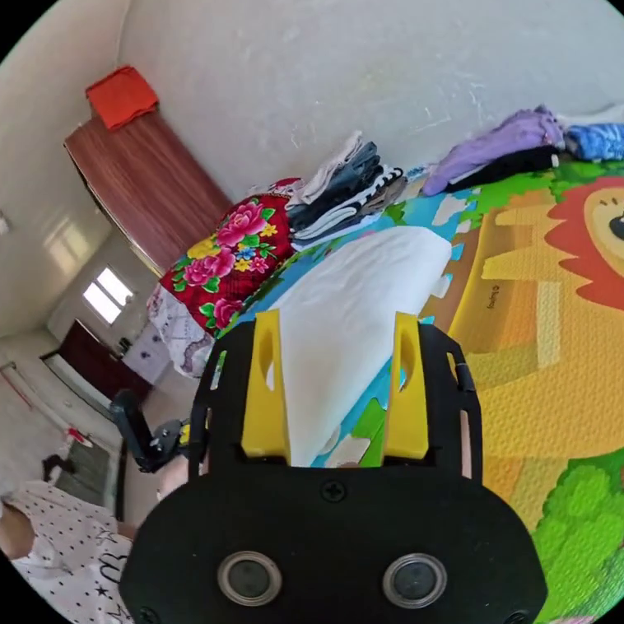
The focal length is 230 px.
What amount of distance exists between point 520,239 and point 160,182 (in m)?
2.275

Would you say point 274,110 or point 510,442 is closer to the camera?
point 510,442

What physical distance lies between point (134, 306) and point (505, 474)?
572.4 centimetres

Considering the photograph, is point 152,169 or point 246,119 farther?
point 152,169

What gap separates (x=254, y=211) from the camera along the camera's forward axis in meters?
1.237

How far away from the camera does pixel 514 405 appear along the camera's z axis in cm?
15.6

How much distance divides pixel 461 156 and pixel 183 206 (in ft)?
6.436

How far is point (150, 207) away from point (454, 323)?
7.035 feet

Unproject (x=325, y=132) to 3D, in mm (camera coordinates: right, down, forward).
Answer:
(53, -972, 1040)

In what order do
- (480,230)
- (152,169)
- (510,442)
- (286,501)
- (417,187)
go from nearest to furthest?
(286,501) < (510,442) < (480,230) < (417,187) < (152,169)

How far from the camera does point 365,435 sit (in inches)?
9.45

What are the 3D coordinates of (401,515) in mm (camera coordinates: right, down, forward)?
(19, 46, 38)

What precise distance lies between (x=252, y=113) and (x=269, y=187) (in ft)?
1.717

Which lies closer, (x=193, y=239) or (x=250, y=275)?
(x=250, y=275)

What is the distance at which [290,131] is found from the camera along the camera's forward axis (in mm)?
1132

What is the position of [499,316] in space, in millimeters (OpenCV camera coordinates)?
(234, 6, 231)

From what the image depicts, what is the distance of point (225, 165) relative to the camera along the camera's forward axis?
1625 mm

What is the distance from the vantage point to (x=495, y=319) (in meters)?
0.232

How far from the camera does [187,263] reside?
3.931 feet

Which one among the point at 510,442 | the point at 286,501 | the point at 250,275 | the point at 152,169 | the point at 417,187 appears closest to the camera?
the point at 286,501

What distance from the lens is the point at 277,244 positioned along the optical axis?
43.53 inches

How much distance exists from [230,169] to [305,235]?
4.075 ft

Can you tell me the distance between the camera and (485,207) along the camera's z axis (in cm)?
40.8
